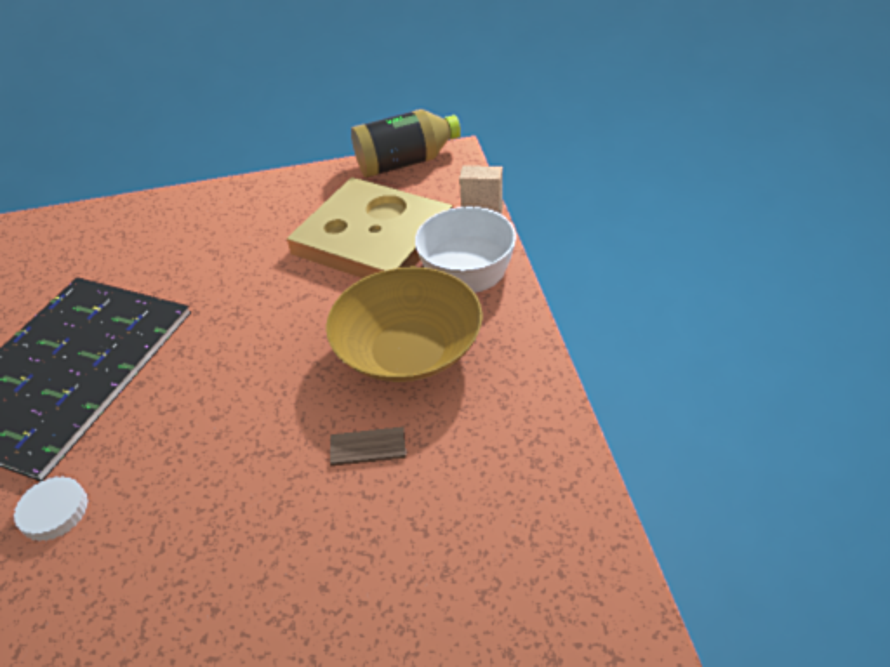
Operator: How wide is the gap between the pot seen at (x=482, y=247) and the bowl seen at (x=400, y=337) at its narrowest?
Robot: 0.007 metres.
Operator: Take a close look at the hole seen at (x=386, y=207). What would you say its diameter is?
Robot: 0.049 metres.
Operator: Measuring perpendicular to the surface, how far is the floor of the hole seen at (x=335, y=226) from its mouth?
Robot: 0.012 metres.
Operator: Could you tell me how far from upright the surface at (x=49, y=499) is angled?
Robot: 90°.
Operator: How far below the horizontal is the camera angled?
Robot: 45°.
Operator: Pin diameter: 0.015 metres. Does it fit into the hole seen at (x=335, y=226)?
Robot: Yes.
